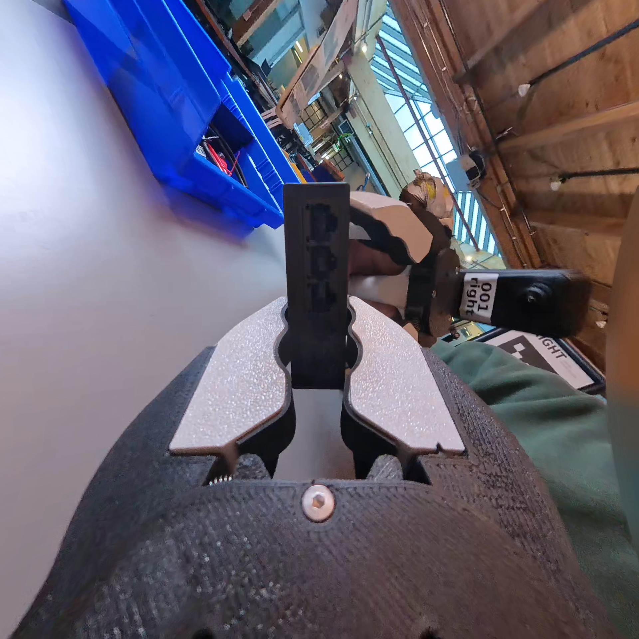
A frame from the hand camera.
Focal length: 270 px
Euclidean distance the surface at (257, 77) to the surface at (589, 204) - 14.5 feet.
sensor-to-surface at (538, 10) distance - 8.8 feet.
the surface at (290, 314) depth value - 0.4 feet.
